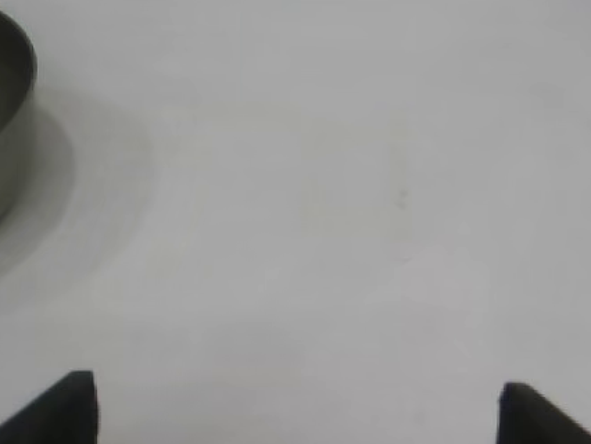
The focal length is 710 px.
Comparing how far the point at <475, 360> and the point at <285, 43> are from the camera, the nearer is the point at <475, 360>.
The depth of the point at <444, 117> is 51.8 cm.
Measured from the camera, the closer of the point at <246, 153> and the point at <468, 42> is the point at <246, 153>.
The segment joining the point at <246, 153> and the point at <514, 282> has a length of 20.0 cm.
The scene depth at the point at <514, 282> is 41.1 cm.
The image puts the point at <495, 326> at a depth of 39.0 cm.
